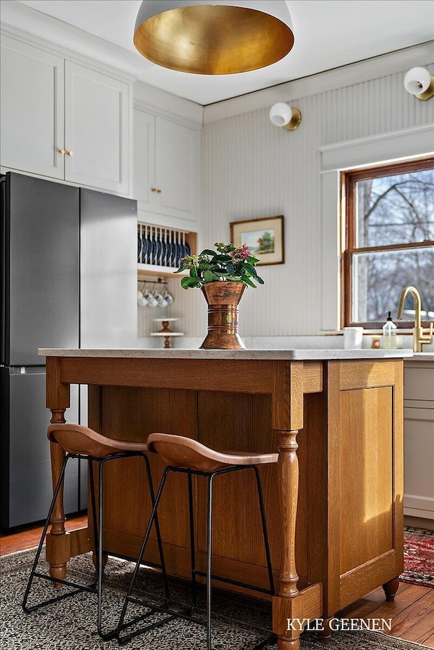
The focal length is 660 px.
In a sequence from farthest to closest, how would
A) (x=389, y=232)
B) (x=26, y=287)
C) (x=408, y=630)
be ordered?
(x=389, y=232)
(x=26, y=287)
(x=408, y=630)

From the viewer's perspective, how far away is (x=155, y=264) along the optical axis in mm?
5023

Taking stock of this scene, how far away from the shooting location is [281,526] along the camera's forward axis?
2236 millimetres

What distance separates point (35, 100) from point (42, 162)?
35cm

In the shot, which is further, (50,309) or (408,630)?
(50,309)

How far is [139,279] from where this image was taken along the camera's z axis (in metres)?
5.27

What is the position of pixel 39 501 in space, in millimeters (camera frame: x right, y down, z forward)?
(-968, 961, 3613)

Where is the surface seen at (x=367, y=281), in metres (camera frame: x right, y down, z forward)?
(1.03, -0.30, 4.55)

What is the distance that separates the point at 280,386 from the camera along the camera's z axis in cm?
200

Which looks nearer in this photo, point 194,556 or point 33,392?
point 194,556

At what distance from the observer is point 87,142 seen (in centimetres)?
409

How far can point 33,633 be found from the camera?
2236 mm

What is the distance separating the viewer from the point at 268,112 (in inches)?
196

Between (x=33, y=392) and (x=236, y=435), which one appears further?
(x=33, y=392)

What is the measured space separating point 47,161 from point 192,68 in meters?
1.54

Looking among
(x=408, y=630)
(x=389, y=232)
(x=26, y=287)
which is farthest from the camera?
(x=389, y=232)

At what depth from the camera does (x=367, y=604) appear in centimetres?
246

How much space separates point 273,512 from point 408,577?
2.89 ft

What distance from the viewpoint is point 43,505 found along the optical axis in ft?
11.9

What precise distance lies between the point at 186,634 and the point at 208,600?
323 millimetres

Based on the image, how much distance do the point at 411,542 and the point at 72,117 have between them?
3.06m

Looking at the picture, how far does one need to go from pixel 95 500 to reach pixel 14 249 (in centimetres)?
149

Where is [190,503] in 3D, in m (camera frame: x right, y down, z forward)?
(-0.09, 0.64, 2.37)
